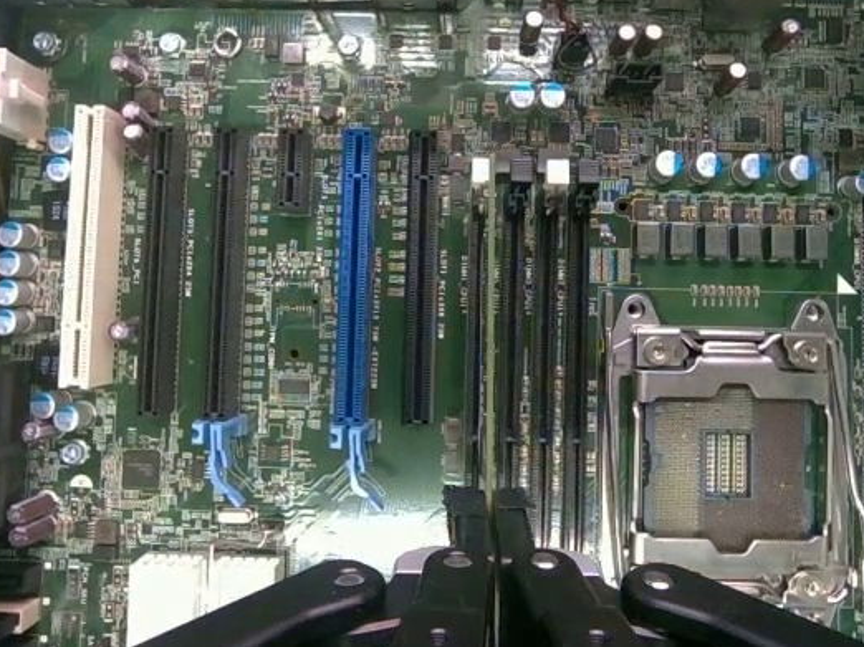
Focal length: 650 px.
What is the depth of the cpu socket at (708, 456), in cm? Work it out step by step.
Real size ≈ 7.6 cm
Endpoints: (603, 454), (857, 461)
Apparent size = √((857 − 603)² + (461 − 454)²) = 254 px
Depth = focal length × real size / apparent size = 650 × 7.6 / 254 = 19.4 cm
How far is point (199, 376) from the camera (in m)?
0.206
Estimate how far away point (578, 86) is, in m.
0.210
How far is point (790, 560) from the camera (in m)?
0.195
